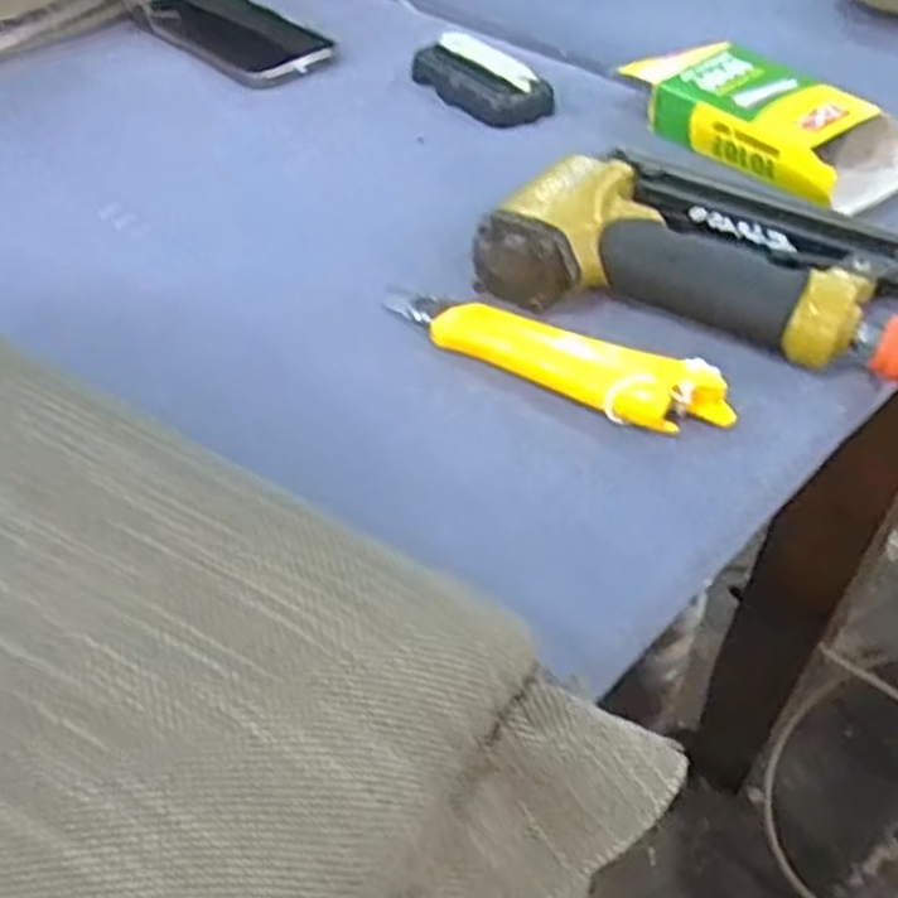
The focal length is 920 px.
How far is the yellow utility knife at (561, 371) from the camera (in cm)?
41.3
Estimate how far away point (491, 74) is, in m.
0.602
